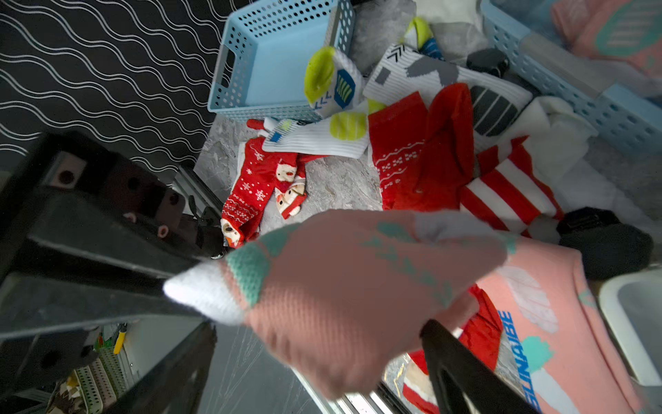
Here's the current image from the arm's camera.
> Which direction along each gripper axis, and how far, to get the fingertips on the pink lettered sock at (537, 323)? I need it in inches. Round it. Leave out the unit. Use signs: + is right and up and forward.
8, -4, 3
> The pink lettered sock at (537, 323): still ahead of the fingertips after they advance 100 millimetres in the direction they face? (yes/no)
no
